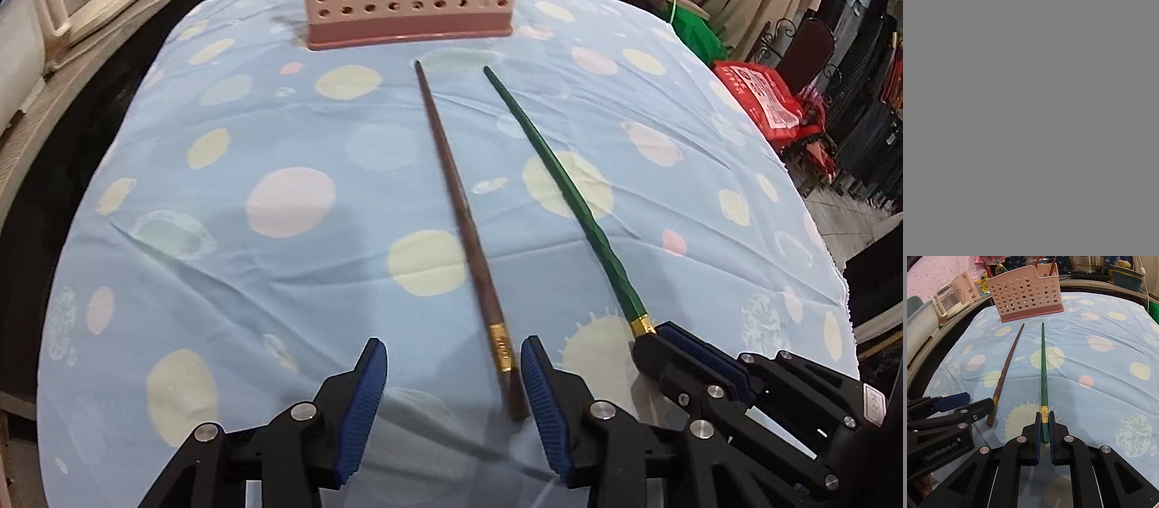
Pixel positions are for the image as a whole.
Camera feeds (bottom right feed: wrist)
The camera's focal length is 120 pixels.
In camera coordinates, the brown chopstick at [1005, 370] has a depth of 7.3 inches.
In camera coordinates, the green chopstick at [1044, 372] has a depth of 6.3 inches.
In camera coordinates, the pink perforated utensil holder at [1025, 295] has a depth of 9.6 inches.
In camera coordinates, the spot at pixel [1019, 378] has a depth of 6.7 inches.
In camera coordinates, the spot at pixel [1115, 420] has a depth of 4.0 inches.
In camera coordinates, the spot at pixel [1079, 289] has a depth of 20.1 inches.
